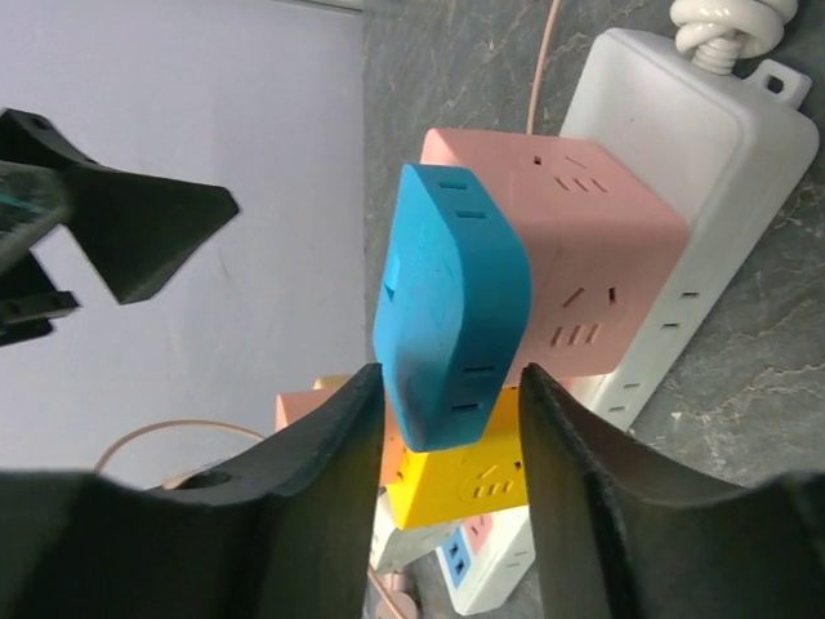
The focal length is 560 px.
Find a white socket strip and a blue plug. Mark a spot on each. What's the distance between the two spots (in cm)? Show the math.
White socket strip: at (708, 132), depth ≈ 14.7 cm
Blue plug: at (454, 303), depth ≈ 11.4 cm
Difference in the image plane ≈ 8.2 cm
Depth difference = 14.7 − 11.4 = 3.3 cm
Total distance = √(difference in the image plane² + depth difference²) = √(8.2² + 3.3²) = 8.8 cm
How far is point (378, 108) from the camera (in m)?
0.55
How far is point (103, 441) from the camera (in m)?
0.60
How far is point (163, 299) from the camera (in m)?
0.61
